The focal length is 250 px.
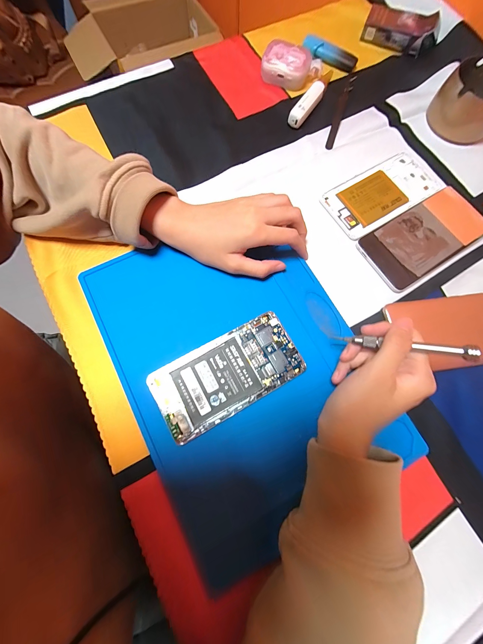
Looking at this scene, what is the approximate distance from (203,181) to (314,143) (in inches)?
6.30

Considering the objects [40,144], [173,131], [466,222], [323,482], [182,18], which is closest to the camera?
[323,482]

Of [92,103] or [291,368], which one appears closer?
[291,368]

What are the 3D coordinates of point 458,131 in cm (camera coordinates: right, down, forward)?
(29.0, -25.4, 32.9)

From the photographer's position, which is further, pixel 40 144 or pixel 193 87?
pixel 193 87

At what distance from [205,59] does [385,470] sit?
0.550m

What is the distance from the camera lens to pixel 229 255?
24.7cm

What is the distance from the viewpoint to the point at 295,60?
0.332 metres

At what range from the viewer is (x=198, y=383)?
0.780 feet

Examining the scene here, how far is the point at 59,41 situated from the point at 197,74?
0.831 meters

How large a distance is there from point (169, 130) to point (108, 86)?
11.7 centimetres

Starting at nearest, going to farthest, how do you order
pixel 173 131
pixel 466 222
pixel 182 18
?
1. pixel 466 222
2. pixel 173 131
3. pixel 182 18

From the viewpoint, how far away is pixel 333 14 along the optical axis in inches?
15.55

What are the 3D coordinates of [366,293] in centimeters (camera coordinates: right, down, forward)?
(14.1, -3.2, 27.7)

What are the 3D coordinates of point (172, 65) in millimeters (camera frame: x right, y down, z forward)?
(-100, -373, 358)

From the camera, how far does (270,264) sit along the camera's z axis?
257 mm

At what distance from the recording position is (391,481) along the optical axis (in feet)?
0.569

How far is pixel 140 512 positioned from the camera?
0.705ft

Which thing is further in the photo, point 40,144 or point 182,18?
point 182,18

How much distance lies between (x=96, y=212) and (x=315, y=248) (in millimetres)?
229

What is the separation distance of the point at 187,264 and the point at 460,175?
376 millimetres

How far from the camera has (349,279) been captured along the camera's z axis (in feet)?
0.929

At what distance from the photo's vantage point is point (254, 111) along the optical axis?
34.1cm
